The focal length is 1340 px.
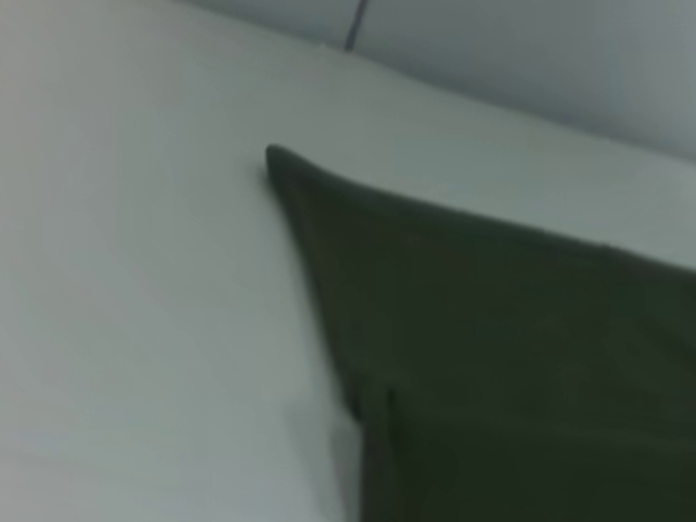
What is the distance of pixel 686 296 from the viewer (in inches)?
26.84

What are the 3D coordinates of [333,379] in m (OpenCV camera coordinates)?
(-0.005, 0.041, 0.461)

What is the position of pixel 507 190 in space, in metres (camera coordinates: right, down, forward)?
(0.089, -0.039, 0.757)

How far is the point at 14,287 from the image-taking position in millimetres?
444

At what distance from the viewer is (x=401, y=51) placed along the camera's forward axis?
0.94 meters

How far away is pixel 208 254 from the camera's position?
1.728 ft

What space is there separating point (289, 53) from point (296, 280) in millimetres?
370

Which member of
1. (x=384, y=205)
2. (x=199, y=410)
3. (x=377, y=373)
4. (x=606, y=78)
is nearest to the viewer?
(x=199, y=410)

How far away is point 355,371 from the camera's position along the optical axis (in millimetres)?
466

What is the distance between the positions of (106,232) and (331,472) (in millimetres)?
162

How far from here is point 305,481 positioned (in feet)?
1.28

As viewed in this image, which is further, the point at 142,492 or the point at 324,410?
the point at 324,410

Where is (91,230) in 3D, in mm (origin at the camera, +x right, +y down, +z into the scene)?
(-98, -12, 511)

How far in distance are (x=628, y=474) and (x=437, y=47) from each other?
1.733ft

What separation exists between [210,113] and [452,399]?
0.933 feet

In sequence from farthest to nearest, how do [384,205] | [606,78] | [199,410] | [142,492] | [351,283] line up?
[606,78] → [384,205] → [351,283] → [199,410] → [142,492]

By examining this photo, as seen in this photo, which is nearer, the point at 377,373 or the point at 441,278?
the point at 377,373

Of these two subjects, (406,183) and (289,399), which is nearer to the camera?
(289,399)

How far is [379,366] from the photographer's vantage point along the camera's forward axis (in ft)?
1.57

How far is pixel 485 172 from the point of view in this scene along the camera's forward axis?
777 mm

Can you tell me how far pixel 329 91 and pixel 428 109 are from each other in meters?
0.08

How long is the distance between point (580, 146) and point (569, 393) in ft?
1.42

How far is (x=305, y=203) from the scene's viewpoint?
61.0 cm
